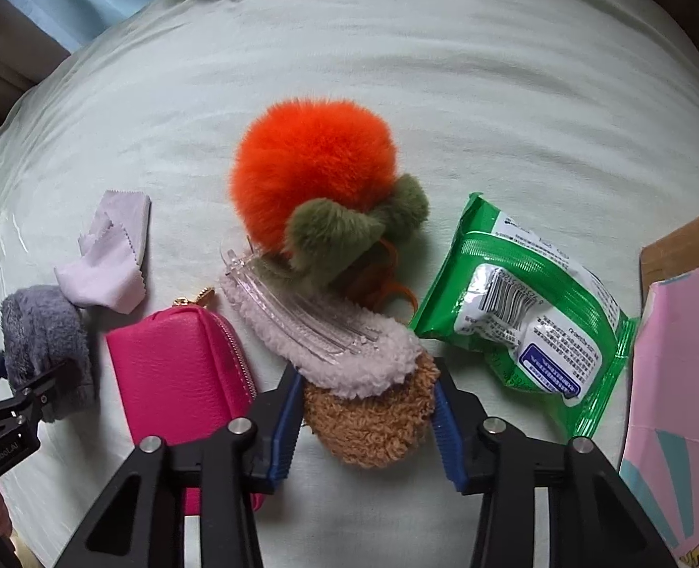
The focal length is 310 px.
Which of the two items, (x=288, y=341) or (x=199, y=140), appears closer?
(x=288, y=341)

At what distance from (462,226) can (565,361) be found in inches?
2.75

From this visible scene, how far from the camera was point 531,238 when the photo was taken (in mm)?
112

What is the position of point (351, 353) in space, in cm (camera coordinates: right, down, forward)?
(0.1, 2.3, 10.1)

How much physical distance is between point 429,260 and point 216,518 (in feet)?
0.42

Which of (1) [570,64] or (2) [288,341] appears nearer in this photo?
(2) [288,341]

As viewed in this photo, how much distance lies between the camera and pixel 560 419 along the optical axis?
10.1 cm

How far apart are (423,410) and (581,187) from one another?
0.15m

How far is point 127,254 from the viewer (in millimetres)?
162

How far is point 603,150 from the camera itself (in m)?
0.13

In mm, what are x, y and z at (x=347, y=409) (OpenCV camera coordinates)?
(-1, 41, 96)

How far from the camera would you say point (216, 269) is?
157 millimetres

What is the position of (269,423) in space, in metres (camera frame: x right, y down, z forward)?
(-0.023, 0.039, 0.079)

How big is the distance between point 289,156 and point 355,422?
0.09m

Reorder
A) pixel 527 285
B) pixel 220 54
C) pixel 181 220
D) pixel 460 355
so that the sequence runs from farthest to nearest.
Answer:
pixel 220 54, pixel 181 220, pixel 460 355, pixel 527 285

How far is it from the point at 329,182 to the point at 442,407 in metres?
0.08

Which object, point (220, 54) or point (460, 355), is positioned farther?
point (220, 54)

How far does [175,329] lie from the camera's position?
0.12 meters

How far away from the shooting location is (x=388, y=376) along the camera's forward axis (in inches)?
3.64

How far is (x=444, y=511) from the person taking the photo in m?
0.12

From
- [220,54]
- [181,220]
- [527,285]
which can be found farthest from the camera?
[220,54]

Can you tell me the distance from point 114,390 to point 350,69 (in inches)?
10.37

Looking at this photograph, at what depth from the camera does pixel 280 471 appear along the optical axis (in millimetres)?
68
